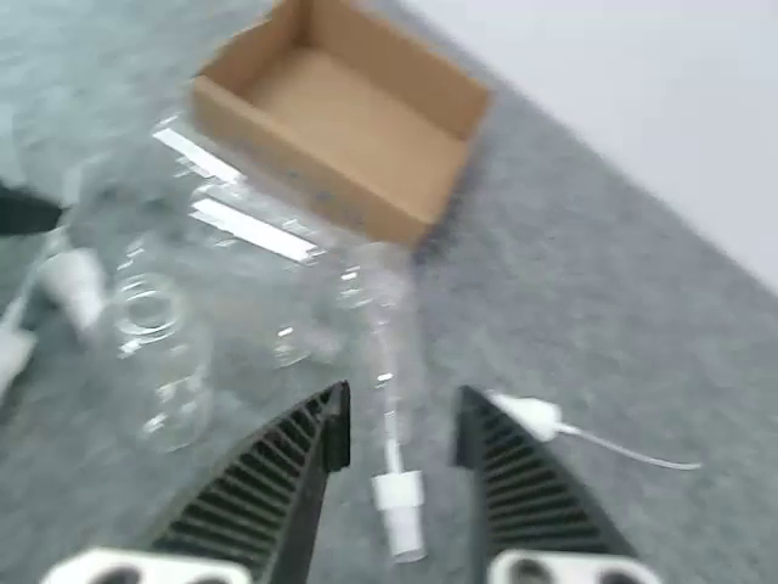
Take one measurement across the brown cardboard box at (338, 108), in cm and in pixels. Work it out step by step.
Actual size ~ 18.9 cm
Endpoints: (232, 39), (453, 183)
Size in the image = sqrt((453 - 232)**2 + (183 - 39)**2) = 264 px
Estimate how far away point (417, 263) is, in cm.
37.7
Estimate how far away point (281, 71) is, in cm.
44.1
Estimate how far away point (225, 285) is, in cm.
31.1
